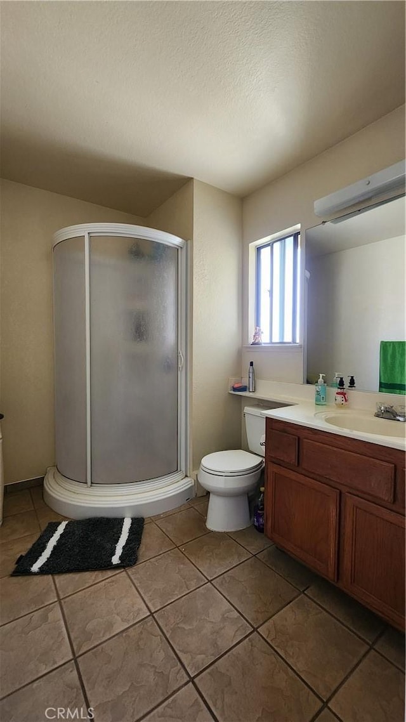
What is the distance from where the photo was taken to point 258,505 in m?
2.00

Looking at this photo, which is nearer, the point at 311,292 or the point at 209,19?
the point at 209,19

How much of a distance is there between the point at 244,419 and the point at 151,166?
84.2 inches

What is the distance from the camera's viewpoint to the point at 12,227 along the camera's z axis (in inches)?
92.9

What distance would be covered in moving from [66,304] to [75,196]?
1.12 m

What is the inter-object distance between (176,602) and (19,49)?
2609 millimetres

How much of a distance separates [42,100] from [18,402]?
2045 mm

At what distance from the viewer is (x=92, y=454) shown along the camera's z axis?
7.00ft

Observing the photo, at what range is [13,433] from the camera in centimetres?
241

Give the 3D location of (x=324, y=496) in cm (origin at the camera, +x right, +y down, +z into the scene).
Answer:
(57, 63, 138)

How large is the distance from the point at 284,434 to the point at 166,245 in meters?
1.61

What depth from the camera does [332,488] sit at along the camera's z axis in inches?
53.0

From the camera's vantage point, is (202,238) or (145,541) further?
(202,238)

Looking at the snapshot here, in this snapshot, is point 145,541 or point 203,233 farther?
point 203,233

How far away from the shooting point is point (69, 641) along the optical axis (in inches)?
46.7

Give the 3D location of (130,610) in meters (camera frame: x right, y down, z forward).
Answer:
(-0.33, 1.13, 1.33)

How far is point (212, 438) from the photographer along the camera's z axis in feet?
8.07

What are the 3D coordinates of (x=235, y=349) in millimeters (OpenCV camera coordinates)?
(284, -98, 2605)

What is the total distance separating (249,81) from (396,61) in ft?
2.19

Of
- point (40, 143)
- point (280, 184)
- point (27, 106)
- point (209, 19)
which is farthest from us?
point (280, 184)

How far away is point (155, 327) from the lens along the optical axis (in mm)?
2229

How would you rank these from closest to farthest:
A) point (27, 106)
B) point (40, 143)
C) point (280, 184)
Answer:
1. point (27, 106)
2. point (40, 143)
3. point (280, 184)

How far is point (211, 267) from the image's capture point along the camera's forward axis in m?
2.41
